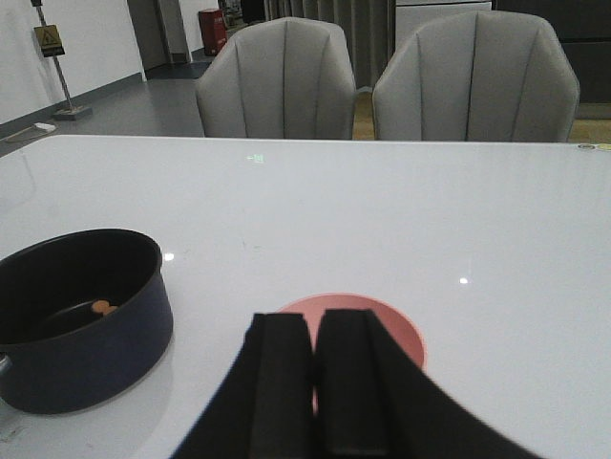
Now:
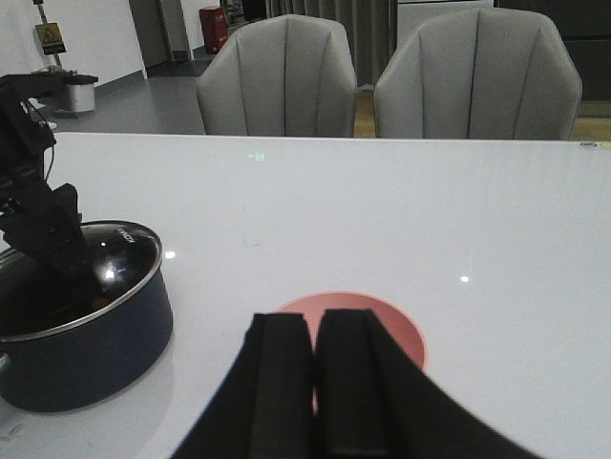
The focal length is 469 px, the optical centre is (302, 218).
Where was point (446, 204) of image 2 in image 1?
[445, 205]
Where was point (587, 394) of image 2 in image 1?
[586, 395]
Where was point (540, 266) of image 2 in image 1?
[539, 267]
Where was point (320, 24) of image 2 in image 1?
[319, 27]
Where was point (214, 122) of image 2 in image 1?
[213, 125]
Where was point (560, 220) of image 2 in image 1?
[559, 221]
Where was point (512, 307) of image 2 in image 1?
[511, 308]
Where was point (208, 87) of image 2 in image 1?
[207, 89]
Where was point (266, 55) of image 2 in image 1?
[265, 58]
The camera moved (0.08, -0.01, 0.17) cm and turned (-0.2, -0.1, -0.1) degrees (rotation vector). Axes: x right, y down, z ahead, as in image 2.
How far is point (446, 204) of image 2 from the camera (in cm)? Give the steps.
In image 1: (445, 205)
Lens distortion: small
Without the rotation = (445, 205) rotated by (0.2, 0.1, 0.1) degrees = (446, 204)
Parallax in x = 446 - 446 = 0 px, too small to triangulate
Estimated depth ~ 65.5 cm
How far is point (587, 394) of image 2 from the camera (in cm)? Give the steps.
In image 1: (586, 395)
Lens distortion: small
Without the rotation = (586, 395) rotated by (0.2, 0.1, 0.1) degrees = (586, 394)
Parallax in x = 586 - 587 = -1 px, too small to triangulate
Estimated depth ~ 36.9 cm
